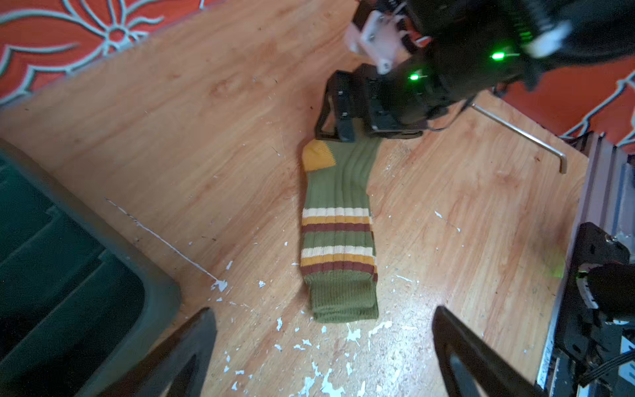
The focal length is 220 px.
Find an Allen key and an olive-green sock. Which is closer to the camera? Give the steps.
Allen key: pixel (527, 136), depth ≈ 40.2 cm
Olive-green sock: pixel (338, 220), depth ≈ 28.4 cm
Comparison: 28.4 < 40.2
Closer: olive-green sock
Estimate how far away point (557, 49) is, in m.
0.131
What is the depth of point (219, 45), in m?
0.385
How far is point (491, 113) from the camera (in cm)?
40.8
